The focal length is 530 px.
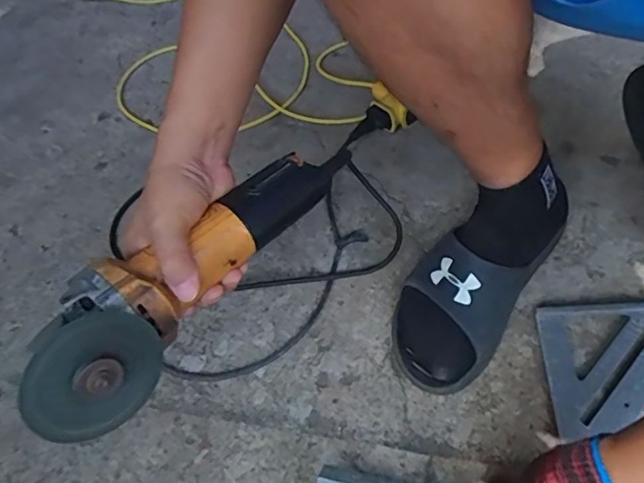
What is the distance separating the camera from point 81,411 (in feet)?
1.20

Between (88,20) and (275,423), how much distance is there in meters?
0.91

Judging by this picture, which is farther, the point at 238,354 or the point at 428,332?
the point at 238,354

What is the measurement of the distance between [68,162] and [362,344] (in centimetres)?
53.3

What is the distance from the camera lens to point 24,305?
0.68 meters

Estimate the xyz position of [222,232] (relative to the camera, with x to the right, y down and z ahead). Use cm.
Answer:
(-7.8, -0.8, 43.8)

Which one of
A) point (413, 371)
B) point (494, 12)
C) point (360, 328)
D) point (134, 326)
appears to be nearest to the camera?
point (494, 12)

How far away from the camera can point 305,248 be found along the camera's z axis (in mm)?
665

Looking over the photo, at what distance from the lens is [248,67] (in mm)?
451

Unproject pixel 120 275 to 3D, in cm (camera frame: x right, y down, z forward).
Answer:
(-14.1, 2.3, 39.9)

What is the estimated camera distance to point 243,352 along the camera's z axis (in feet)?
1.95

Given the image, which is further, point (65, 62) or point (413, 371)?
point (65, 62)

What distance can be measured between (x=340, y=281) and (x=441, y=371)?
164 mm

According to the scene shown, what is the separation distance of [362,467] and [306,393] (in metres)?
0.09

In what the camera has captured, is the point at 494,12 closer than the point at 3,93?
Yes

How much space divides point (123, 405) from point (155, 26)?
84.6cm

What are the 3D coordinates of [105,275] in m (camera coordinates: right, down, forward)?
(-0.152, 0.023, 0.400)

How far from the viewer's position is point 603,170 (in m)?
0.65

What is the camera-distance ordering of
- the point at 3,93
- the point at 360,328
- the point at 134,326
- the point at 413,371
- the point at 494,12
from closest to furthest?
the point at 494,12
the point at 134,326
the point at 413,371
the point at 360,328
the point at 3,93

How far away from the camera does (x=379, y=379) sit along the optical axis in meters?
0.55

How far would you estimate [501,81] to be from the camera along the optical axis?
35.5 centimetres

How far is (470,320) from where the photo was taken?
0.51m

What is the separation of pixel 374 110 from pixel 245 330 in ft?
1.14
